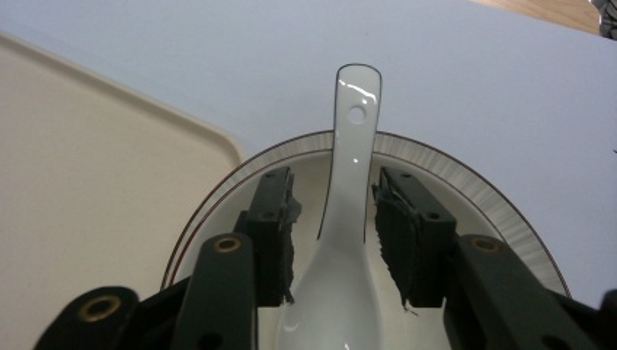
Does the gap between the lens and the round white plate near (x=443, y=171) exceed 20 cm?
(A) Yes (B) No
B
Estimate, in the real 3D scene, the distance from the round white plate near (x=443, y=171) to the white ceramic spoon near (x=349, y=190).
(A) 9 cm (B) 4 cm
A
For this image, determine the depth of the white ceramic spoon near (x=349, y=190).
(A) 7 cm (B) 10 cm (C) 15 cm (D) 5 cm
B
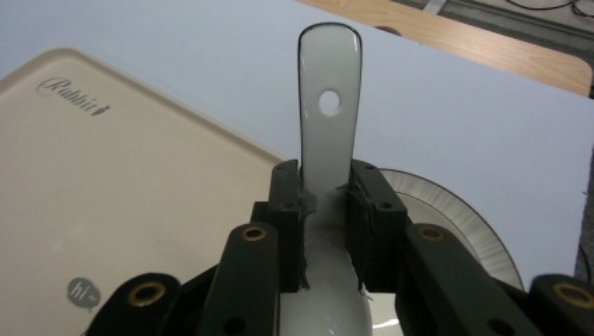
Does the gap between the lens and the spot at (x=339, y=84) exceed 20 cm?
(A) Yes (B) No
B
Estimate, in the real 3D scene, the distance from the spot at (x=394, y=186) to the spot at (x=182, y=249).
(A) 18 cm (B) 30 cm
A
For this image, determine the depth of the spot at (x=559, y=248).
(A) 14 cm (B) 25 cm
B
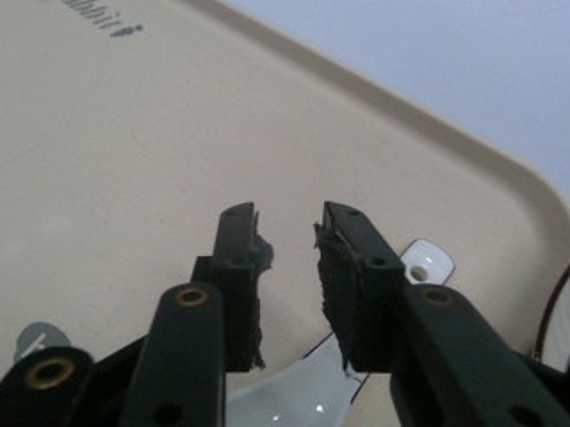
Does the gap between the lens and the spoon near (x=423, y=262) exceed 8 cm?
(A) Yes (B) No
A
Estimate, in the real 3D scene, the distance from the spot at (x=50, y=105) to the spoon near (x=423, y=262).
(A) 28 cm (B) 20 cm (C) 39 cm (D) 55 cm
B
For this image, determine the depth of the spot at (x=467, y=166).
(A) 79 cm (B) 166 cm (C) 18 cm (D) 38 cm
C
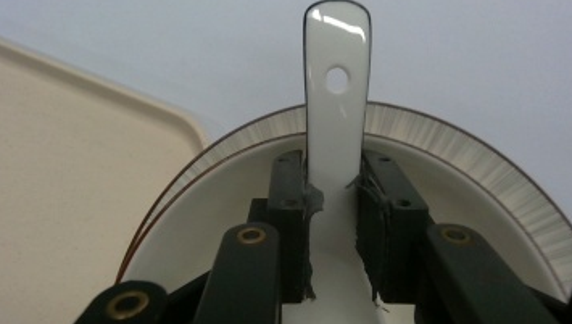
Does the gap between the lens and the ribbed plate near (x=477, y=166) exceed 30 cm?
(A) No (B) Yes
A
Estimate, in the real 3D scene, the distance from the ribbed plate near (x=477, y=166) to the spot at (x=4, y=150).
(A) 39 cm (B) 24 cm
B
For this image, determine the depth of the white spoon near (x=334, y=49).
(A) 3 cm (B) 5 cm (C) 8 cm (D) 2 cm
C
